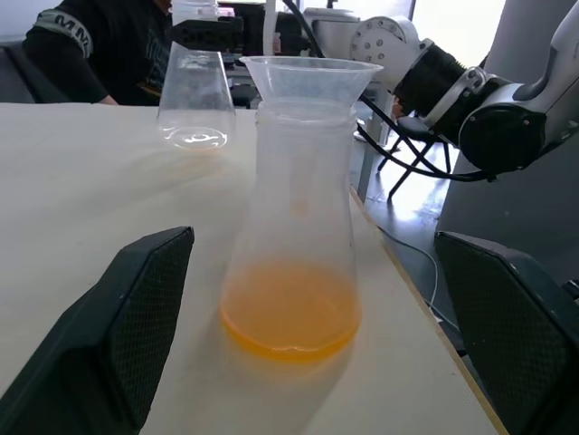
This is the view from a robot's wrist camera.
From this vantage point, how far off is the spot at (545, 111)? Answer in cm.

That's 27.9 centimeters.

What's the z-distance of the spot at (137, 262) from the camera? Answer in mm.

71 millimeters, roughly.

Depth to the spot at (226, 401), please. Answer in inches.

Its depth is about 6.4 inches.

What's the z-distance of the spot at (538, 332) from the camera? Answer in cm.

Around 6.3 centimeters.

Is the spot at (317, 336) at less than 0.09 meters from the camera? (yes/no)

No.

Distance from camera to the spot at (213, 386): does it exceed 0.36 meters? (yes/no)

No.

